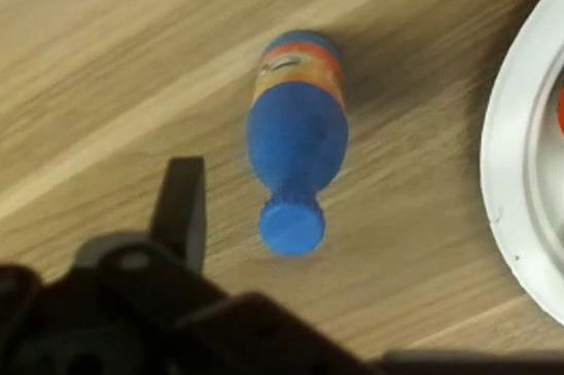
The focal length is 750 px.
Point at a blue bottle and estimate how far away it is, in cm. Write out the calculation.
Position in the image: (297, 132)
Opposite edges: (247, 143), (346, 143)
Size in the image = 346 − 247 = 99 px
Actual size ≈ 3.0 cm
Distance from the camera = focal length × actual size / size in the image = 750 × 3.0 / 99 = 22.7 cm
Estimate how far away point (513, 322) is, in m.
0.338
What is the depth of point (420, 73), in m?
0.294
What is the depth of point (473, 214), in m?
0.317
